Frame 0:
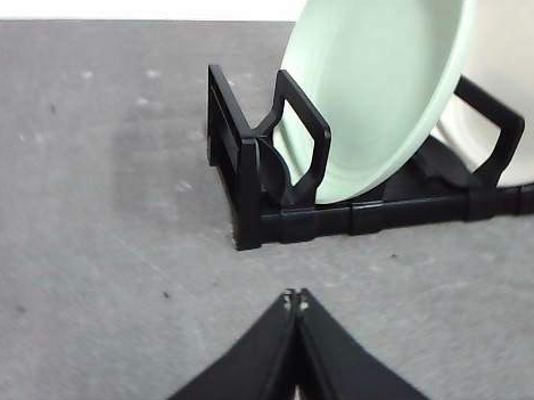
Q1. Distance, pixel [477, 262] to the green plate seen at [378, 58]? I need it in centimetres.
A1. Approx. 15.2 centimeters

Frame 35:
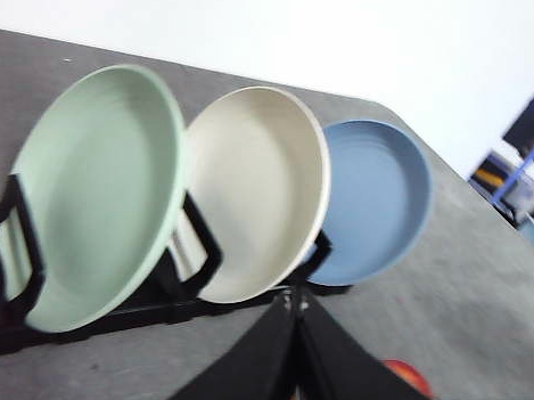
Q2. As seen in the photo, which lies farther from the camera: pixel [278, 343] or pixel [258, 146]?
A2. Pixel [258, 146]

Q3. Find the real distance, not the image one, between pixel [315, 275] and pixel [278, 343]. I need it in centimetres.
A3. Approx. 45.4 centimeters

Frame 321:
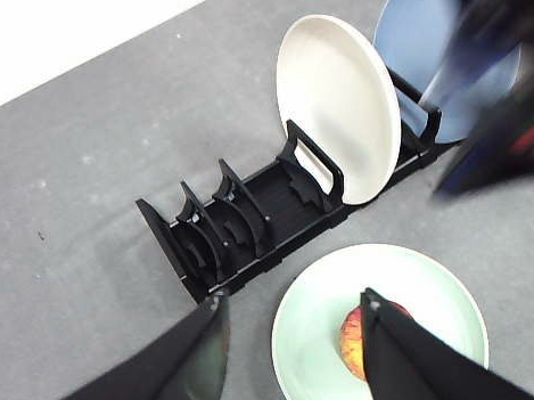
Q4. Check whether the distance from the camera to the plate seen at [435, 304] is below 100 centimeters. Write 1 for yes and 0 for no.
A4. 1

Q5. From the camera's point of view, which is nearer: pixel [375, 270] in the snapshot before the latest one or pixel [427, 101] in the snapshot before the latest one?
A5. Pixel [375, 270] in the snapshot before the latest one

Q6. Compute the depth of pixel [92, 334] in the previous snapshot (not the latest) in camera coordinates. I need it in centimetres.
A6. Approx. 42.7 centimeters

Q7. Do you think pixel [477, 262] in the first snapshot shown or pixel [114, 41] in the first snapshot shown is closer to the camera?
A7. Pixel [477, 262] in the first snapshot shown

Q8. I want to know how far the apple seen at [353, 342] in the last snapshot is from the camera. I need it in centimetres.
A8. Approx. 45.2 centimeters

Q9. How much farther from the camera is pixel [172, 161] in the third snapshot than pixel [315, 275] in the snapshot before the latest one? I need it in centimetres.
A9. 15.1 centimeters

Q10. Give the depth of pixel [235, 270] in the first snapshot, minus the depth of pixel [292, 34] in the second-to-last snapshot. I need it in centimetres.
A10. -65.7 centimeters

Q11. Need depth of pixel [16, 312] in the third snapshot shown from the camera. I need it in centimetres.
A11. Approx. 60.6 centimeters

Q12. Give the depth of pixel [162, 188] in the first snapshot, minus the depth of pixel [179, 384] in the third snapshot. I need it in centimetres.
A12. 29.1 centimeters

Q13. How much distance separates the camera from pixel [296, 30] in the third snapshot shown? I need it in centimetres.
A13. Approx. 54.8 centimeters

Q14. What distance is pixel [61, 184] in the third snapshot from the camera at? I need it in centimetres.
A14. Approx. 70.8 centimeters

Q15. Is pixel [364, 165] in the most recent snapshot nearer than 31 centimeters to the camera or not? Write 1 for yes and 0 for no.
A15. 0

